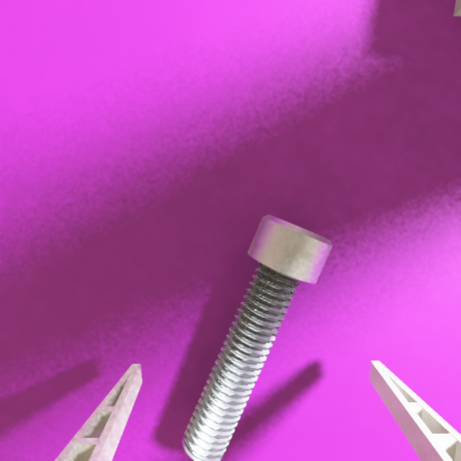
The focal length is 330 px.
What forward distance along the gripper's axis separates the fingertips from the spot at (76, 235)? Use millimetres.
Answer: About 45 millimetres.
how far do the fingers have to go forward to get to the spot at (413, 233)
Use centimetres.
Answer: The spot at (413, 233): 2.6 centimetres.
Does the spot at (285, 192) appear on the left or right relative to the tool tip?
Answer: That's right.
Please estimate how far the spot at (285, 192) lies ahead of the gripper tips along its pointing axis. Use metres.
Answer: Close to 0.036 metres.
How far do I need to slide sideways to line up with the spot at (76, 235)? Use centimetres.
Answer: I'd say 8.8 centimetres left.
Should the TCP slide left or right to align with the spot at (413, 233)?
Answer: Right.
